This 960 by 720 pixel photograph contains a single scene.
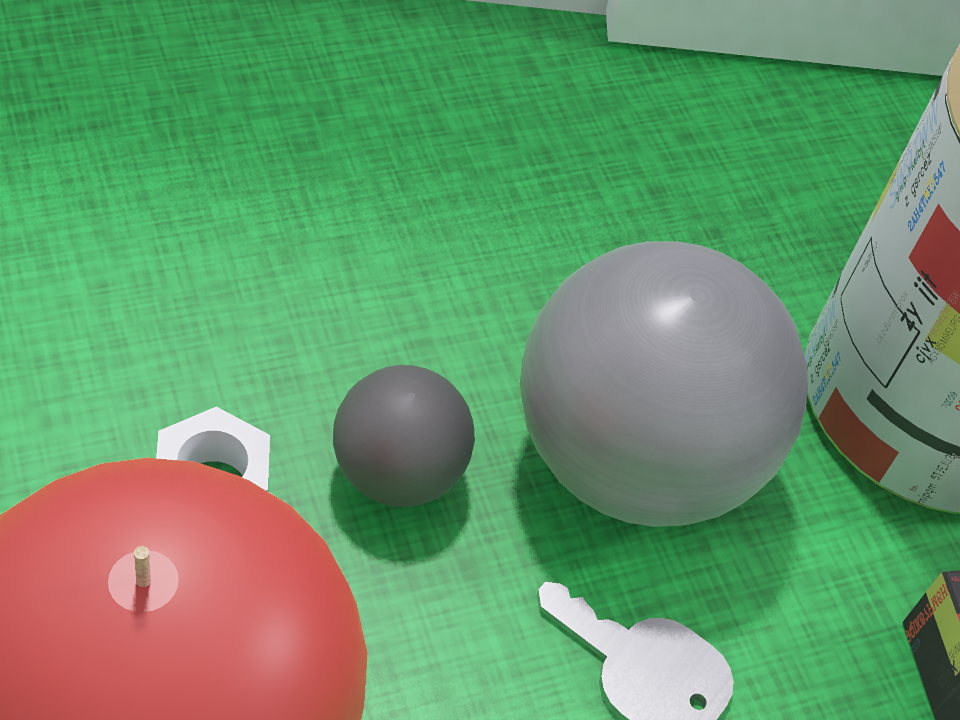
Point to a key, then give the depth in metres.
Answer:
[645,662], 0.364 metres

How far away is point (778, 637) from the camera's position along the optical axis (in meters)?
0.376

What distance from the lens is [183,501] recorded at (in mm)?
291

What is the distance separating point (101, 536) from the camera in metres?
0.282

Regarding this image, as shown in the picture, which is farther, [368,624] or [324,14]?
[324,14]

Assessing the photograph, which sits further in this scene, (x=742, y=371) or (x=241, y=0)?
(x=241, y=0)

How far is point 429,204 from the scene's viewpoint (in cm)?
44.0

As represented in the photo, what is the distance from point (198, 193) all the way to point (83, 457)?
88mm

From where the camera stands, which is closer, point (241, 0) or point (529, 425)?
point (529, 425)

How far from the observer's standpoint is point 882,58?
19.29 inches

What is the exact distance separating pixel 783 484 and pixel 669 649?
0.060m

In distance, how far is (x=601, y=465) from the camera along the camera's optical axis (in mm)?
350

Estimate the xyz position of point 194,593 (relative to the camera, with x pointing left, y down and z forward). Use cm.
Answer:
(5.0, 4.1, 27.8)

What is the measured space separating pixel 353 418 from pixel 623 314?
67 millimetres

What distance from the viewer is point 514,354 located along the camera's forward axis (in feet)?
1.357

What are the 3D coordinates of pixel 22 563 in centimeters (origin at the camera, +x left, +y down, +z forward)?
(8.1, 3.6, 28.1)

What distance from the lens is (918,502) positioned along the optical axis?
1.306 ft

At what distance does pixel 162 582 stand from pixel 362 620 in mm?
93
